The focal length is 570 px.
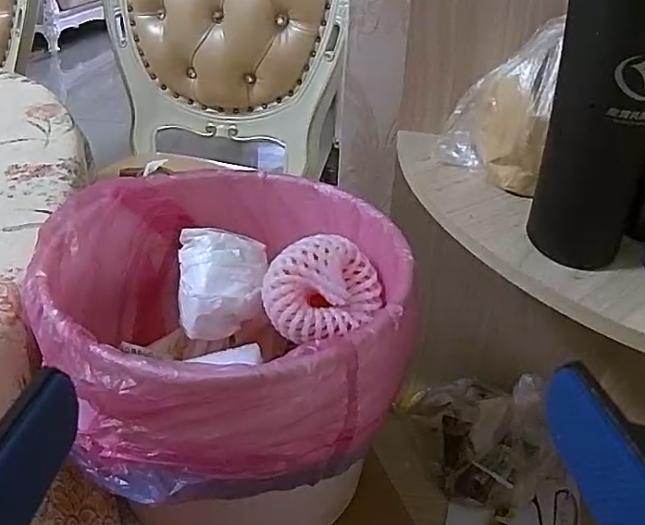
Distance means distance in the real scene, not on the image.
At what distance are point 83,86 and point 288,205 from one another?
10.656ft

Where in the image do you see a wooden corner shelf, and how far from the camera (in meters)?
(620, 306), 0.295 meters

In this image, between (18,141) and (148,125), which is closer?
(18,141)

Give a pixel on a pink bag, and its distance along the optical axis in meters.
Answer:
(222,390), 0.259 meters

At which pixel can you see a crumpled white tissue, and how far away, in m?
(217,279), 0.389 m

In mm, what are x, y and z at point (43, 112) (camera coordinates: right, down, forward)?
(-327, -170, 594)

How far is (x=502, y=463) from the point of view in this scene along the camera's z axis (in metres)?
0.55

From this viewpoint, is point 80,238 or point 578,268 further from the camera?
point 80,238

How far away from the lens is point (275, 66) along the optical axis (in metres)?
1.01

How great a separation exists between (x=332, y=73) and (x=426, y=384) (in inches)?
23.37

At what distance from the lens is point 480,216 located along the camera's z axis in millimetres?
377

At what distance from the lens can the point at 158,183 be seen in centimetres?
42.3

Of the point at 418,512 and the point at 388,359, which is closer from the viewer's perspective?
the point at 388,359

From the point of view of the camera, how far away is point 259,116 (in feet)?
3.52

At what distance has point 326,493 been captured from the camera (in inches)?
14.78

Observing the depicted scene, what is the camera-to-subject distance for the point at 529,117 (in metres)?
0.37

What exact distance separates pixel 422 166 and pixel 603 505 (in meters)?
0.38

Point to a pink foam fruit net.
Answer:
(324, 283)

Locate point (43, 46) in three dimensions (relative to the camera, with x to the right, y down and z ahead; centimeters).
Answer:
(-202.1, -152.4, 356.2)

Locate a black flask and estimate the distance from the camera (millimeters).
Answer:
[606,84], 265 millimeters

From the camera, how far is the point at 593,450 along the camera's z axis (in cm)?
9.2

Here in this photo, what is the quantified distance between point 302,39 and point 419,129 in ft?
1.86
